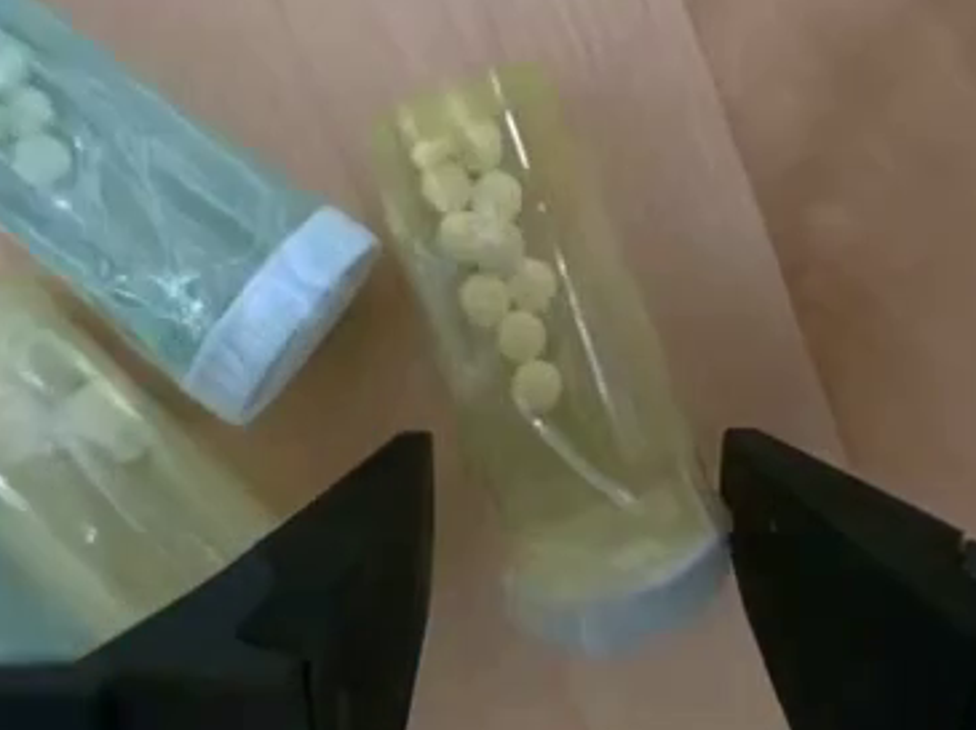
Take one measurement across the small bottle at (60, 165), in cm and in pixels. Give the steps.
True size ≈ 2.1 cm
Edges: (11, 234), (127, 74)
Size in the image = √((127 − 11)² + (234 − 74)²) = 198 px
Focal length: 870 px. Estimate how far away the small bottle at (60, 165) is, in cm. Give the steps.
Distance = focal length × true size / size in the image = 870 × 2.1 / 198 = 9.2 cm
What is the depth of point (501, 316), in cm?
9.9
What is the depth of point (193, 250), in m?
0.086
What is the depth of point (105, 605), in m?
0.107
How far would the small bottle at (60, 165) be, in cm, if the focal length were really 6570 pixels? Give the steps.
Distance = focal length × true size / size in the image = 6570 × 2.1 / 198 = 69.7 cm
